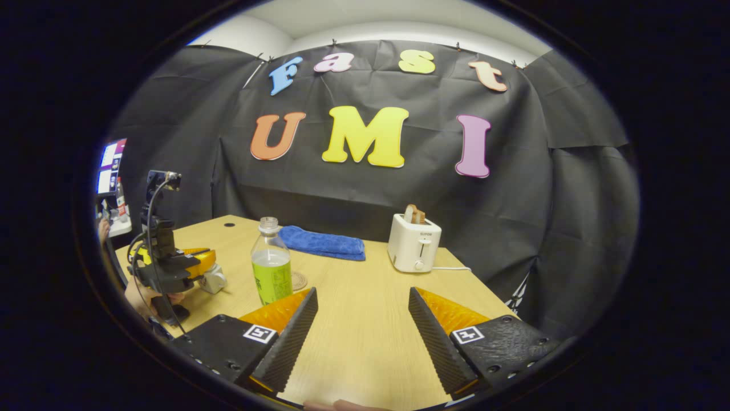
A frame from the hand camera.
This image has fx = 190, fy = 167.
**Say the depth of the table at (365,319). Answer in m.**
0.290 m

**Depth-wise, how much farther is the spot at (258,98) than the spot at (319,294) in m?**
0.458 m

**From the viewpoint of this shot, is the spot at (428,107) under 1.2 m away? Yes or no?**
Yes

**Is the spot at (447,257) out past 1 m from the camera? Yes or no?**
No

